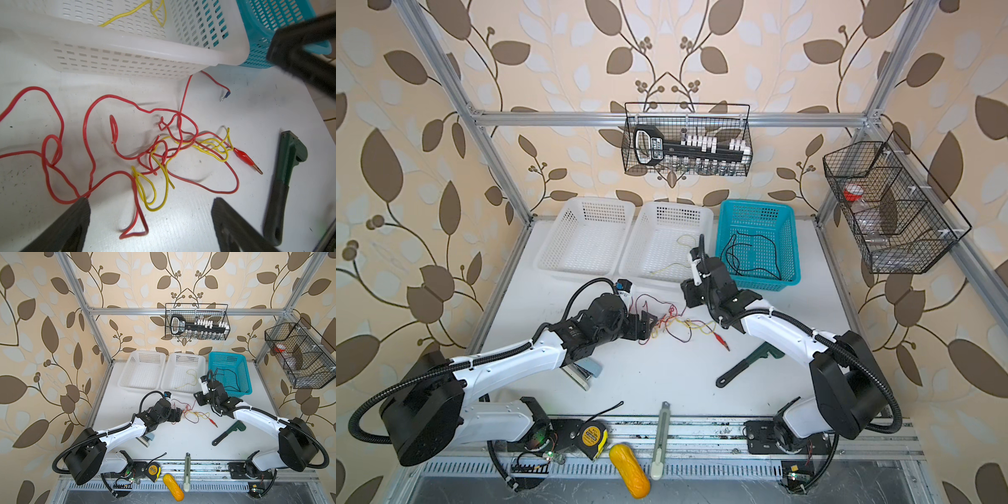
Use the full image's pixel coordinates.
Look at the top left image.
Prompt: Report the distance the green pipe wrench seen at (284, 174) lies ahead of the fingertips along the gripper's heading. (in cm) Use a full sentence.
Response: The fingertips would come level with the green pipe wrench seen at (284, 174) after a forward move of 14.3 cm.

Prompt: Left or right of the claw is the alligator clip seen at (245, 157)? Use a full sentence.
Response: The lateral correction needed for the alligator clip seen at (245, 157) is to the right.

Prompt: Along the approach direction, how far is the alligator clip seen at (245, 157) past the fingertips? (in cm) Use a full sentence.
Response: The remaining forward travel before the fingers are even with the alligator clip seen at (245, 157) is 13.9 cm.

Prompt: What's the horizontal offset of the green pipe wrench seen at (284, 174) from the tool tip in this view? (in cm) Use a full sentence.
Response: In the left-right direction, the green pipe wrench seen at (284, 174) is displaced from the claw by 26.5 cm right.

